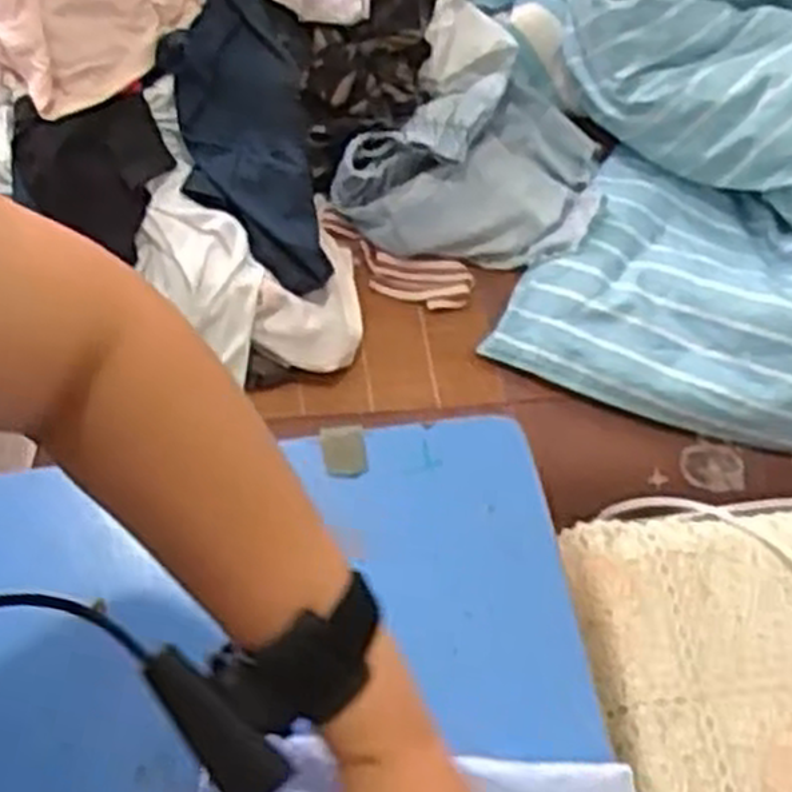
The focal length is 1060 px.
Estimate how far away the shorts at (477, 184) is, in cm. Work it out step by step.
Endpoints: (329, 198), (599, 198)
Physical size ≈ 27.0 cm
Size in pixels = 599 − 329 = 270 px
Distance from the camera = focal length × physical size ÷ size in pixels = 1060 × 27.0 ÷ 270 = 106.0 cm
